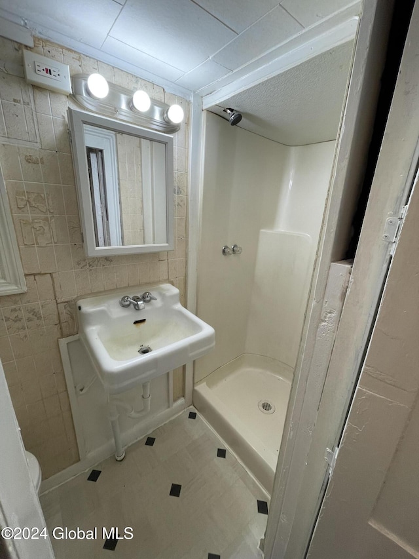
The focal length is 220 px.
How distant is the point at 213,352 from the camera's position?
174 cm

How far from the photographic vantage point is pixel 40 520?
45 cm

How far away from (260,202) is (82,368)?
1551 millimetres

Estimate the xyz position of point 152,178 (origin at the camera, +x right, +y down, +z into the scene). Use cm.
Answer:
(-29, -50, 110)

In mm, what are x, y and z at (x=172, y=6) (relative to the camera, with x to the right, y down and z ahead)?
(-108, -798, 643)

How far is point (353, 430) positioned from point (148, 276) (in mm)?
1067

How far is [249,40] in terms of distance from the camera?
0.77 metres

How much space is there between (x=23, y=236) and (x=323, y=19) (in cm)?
126

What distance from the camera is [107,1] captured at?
2.10ft

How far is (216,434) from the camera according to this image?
58.3 inches

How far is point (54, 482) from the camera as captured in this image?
45.9 inches

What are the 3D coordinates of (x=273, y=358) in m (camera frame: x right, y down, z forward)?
(0.57, 0.70, 1.96)

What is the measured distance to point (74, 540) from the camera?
99 cm

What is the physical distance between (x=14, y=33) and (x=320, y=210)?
172 cm

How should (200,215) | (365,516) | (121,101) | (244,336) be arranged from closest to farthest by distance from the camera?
(365,516)
(121,101)
(200,215)
(244,336)

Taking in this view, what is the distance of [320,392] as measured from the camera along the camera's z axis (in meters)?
0.55

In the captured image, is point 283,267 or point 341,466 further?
point 283,267

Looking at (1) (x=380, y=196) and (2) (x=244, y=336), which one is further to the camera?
(2) (x=244, y=336)

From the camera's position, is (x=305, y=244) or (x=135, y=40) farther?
(x=305, y=244)

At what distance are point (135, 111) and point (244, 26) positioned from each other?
20.8 inches

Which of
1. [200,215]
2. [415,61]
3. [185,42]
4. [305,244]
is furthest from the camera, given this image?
[305,244]

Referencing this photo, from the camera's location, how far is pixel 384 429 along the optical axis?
0.38 meters

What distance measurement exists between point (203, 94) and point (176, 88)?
0.14 m
